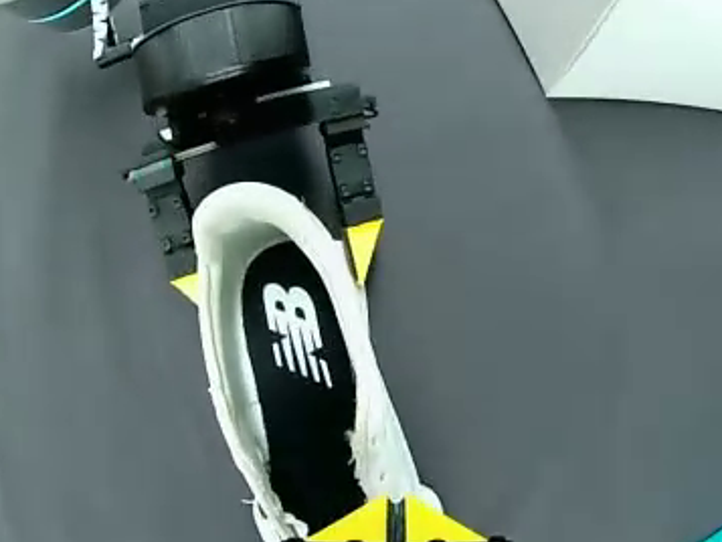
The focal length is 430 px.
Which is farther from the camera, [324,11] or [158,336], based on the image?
[324,11]

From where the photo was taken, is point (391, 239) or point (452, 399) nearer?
point (452, 399)

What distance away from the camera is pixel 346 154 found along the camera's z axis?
222 mm

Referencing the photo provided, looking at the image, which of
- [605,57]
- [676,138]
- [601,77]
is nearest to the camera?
[605,57]

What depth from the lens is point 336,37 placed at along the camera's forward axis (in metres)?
0.32

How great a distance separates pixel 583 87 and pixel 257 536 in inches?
16.11

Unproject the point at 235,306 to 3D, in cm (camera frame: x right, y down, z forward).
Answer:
(-6.7, 1.7, 21.9)

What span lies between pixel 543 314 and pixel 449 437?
4.07 inches

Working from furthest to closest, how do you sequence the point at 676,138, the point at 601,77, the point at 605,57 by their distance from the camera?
the point at 676,138, the point at 601,77, the point at 605,57

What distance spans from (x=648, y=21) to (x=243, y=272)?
299 millimetres

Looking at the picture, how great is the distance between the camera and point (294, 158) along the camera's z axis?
29.0 cm

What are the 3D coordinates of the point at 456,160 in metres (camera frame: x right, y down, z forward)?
(0.065, -0.080, 0.290)

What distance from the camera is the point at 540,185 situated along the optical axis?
0.943 feet

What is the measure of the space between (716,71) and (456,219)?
28.1cm

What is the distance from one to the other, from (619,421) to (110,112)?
0.47m

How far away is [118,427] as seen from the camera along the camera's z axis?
0.812 ft

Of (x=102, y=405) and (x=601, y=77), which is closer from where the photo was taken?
(x=102, y=405)

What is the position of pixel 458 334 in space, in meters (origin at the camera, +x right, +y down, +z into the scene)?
(0.062, 0.040, 0.263)

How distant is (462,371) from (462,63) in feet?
0.79

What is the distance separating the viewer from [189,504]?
236 millimetres

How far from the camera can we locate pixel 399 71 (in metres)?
0.31

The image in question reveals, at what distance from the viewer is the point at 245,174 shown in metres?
0.29

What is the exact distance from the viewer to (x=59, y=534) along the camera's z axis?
0.23m
